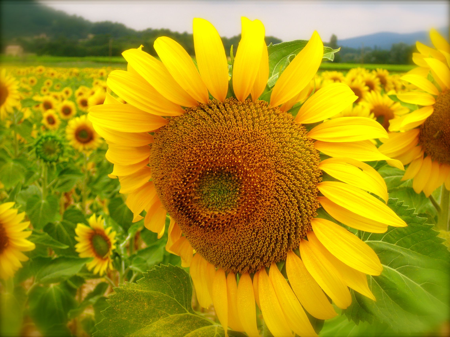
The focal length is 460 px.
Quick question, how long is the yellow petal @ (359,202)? 7.6 centimetres.
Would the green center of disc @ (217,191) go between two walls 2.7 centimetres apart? No.
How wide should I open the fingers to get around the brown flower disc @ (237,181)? 13.4 centimetres.
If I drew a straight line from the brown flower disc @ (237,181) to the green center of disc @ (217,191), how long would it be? 1.9 centimetres.
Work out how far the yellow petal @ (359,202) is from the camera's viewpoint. 36.8 centimetres.
